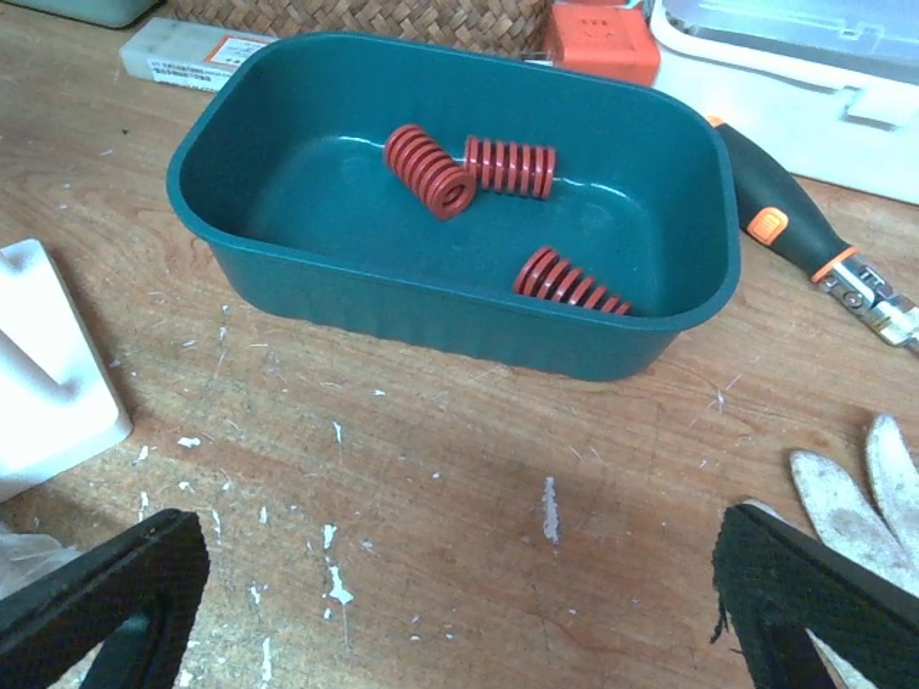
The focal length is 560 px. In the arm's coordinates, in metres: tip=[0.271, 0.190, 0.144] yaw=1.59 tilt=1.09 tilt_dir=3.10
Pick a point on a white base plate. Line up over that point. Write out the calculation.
White base plate: pixel (46, 437)
Where the gripper would land: (430, 639)
Error right in the image ≈ -0.153 m
Error up in the image ≈ 0.065 m
Image right, in the arm's axes = (cos(yaw), sin(yaw)) = (cos(1.59), sin(1.59)) = (-0.019, 1.000)
Image up, in the arm's axes = (-sin(yaw), cos(yaw)) = (-1.000, -0.019)
Move = error right × image right + error up × image up = -0.153 × (-0.019, 1.000) + 0.065 × (-1.000, -0.019) = (-0.062, -0.154) m
Goal = tip + move = (0.271, 0.190) + (-0.062, -0.154) = (0.209, 0.036) m
Length of the move = √((-0.062)² + (-0.154)²) = 0.166 m
Lined up to begin with (within 0.02 m)? 0.166 ≥ 0.02, so no
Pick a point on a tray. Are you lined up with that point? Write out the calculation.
Tray: pixel (279, 178)
Where the gripper would land: (430, 639)
Error right in the image ≈ -0.093 m
Error up in the image ≈ 0.230 m
Image right, in the arm's axes = (cos(yaw), sin(yaw)) = (cos(1.59), sin(1.59)) = (-0.019, 1.000)
Image up, in the arm's axes = (-sin(yaw), cos(yaw)) = (-1.000, -0.019)
Move = error right × image right + error up × image up = -0.093 × (-0.019, 1.000) + 0.230 × (-1.000, -0.019) = (-0.228, -0.097) m
Goal = tip + move = (0.271, 0.190) + (-0.228, -0.097) = (0.043, 0.093) m
Length of the move = √((-0.228)² + (-0.097)²) = 0.248 m
Lined up (within 0.02 m)? 0.248 ≥ 0.02, so no
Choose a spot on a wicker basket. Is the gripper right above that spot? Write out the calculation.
Wicker basket: pixel (503, 27)
Where the gripper would land: (430, 639)
Error right in the image ≈ 0.033 m
Error up in the image ≈ 0.329 m
Image right, in the arm's axes = (cos(yaw), sin(yaw)) = (cos(1.59), sin(1.59)) = (-0.019, 1.000)
Image up, in the arm's axes = (-sin(yaw), cos(yaw)) = (-1.000, -0.019)
Move = error right × image right + error up × image up = 0.033 × (-0.019, 1.000) + 0.329 × (-1.000, -0.019) = (-0.330, 0.027) m
Goal = tip + move = (0.271, 0.190) + (-0.330, 0.027) = (-0.059, 0.217) m
Length of the move = √((-0.330)² + 0.027²) = 0.331 m
Lined up (within 0.02 m)? 0.331 ≥ 0.02, so no
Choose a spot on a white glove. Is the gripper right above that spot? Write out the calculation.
White glove: pixel (879, 541)
Where the gripper would land: (430, 639)
Error right in the image ≈ 0.182 m
Error up in the image ≈ 0.036 m
Image right, in the arm's axes = (cos(yaw), sin(yaw)) = (cos(1.59), sin(1.59)) = (-0.019, 1.000)
Image up, in the arm's axes = (-sin(yaw), cos(yaw)) = (-1.000, -0.019)
Move = error right × image right + error up × image up = 0.182 × (-0.019, 1.000) + 0.036 × (-1.000, -0.019) = (-0.039, 0.181) m
Goal = tip + move = (0.271, 0.190) + (-0.039, 0.181) = (0.232, 0.371) m
Length of the move = √((-0.039)² + 0.181²) = 0.185 m
Lined up (within 0.02 m)? 0.185 ≥ 0.02, so no
